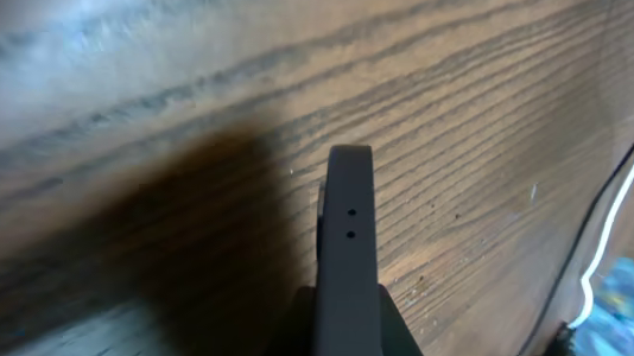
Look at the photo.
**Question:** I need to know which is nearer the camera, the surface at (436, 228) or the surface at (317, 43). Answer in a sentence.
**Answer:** I'd say the surface at (317, 43).

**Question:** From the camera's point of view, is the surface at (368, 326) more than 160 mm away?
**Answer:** No.

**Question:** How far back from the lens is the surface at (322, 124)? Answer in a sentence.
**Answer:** It's roughly 102 mm from the lens.

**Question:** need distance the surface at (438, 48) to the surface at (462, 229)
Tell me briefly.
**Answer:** About 101 mm, straight-line.

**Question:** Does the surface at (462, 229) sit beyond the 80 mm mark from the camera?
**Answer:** Yes.

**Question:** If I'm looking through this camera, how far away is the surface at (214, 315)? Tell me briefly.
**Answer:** Around 102 mm.

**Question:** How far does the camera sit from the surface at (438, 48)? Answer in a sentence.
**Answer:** That's 122 mm.

